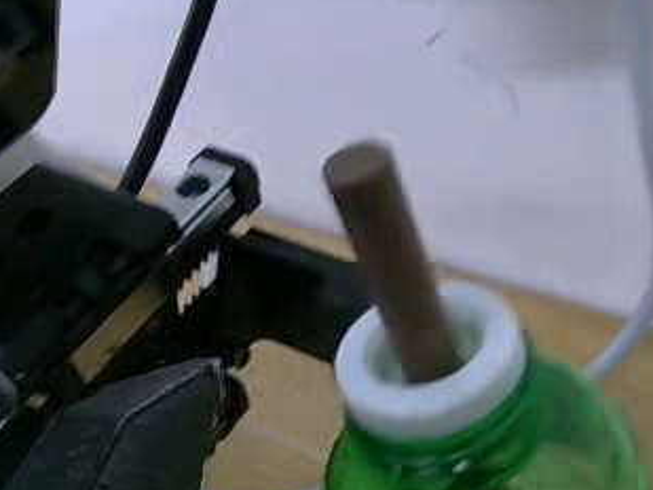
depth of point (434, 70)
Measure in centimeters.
27.7 centimeters from the camera.
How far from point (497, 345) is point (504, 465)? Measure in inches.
I get 0.6 inches.
